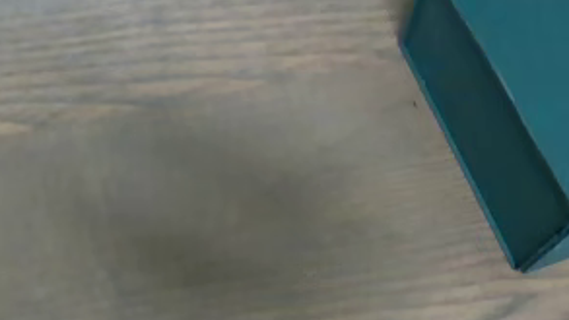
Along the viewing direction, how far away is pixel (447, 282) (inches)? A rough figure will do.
It's 15 in away.
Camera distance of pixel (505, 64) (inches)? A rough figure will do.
Somewhere near 14 in.
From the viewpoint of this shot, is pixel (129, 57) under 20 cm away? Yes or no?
No.
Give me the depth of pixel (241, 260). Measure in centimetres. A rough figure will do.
38 cm.
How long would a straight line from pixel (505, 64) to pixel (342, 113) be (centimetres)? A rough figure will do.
Somewhere around 12 cm.
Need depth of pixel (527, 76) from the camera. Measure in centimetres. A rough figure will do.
Somewhere near 35 cm.
